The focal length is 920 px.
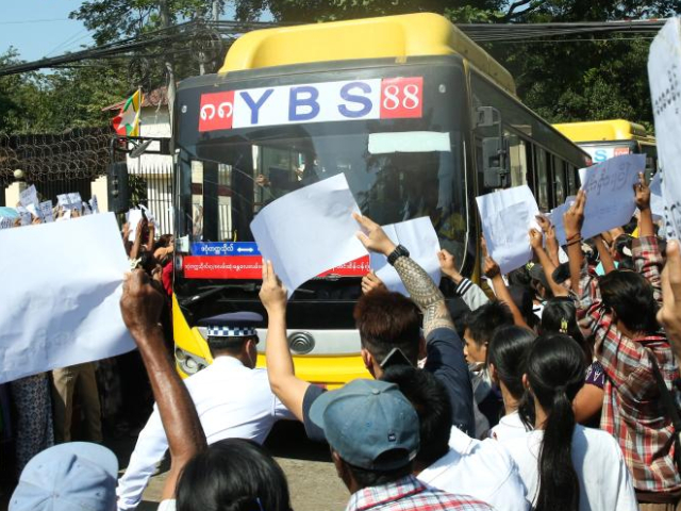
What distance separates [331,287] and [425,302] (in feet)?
11.1

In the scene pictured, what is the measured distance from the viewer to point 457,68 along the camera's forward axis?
7021 mm

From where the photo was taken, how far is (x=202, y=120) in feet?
24.2

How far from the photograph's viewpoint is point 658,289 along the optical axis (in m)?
3.98

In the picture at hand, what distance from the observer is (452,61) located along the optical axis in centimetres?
706

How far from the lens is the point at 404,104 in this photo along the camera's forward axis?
6.94m

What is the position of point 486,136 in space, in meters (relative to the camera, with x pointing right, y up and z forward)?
(1.15, 0.93, 7.22)

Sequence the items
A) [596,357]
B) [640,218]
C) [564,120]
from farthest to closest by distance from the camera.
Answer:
[564,120]
[640,218]
[596,357]

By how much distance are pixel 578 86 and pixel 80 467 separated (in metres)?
27.1

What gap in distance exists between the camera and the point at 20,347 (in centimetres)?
289

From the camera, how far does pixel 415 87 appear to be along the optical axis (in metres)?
6.98

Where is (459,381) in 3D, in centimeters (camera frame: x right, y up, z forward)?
(41, -43, 317)

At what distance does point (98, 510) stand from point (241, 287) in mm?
4719

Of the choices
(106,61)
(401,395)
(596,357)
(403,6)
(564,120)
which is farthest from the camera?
(106,61)

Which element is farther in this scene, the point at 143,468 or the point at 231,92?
the point at 231,92

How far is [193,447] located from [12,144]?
858 inches

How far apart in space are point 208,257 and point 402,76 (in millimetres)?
2036

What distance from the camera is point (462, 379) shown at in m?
3.19

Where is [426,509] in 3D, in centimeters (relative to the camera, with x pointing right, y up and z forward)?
(19, -57, 206)

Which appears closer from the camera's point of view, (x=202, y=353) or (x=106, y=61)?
(x=202, y=353)

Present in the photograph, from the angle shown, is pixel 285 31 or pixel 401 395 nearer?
pixel 401 395

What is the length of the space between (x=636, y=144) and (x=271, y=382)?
1589 cm

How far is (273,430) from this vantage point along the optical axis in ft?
27.8
